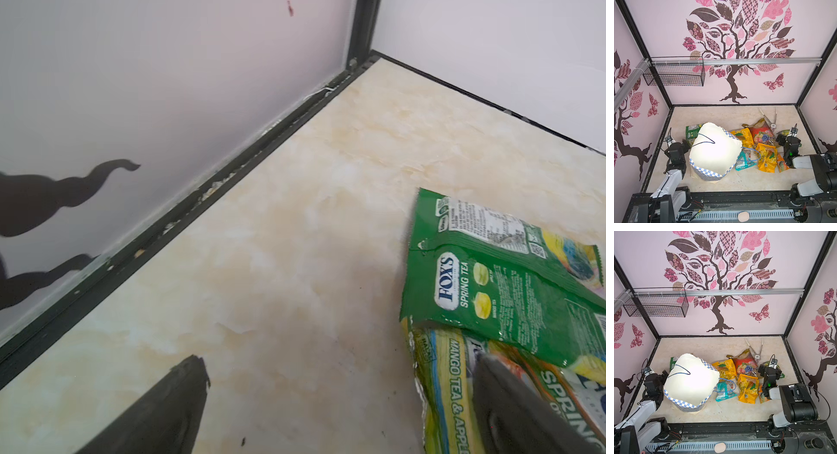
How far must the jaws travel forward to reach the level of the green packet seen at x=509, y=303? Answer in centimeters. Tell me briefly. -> About 8.7 cm along the axis.
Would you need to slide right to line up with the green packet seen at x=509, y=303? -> yep
